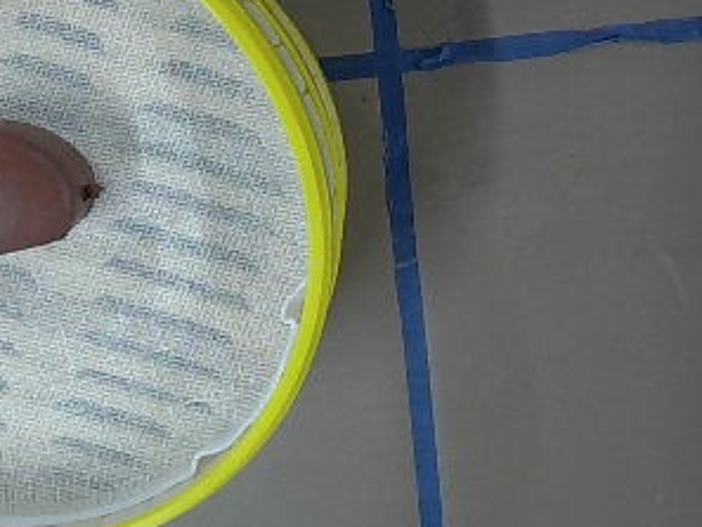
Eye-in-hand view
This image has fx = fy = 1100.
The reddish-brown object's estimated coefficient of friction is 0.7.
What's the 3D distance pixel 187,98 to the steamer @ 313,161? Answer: 2.3 inches
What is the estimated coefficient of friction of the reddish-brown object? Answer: 0.7
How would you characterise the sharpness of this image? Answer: Somewhat soft and grainy
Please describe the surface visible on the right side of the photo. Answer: It is a plain, flat grey surface marked with strips of blue tape.
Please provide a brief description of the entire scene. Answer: A round container with a bright yellow rim and a pale, textured lining with greyish stripes occupies the left side of the view. A smooth reddish-brown object with a small dark tip rests on the lining at the left edge. Beside the container, strips of blue tape cross on a grey surface.
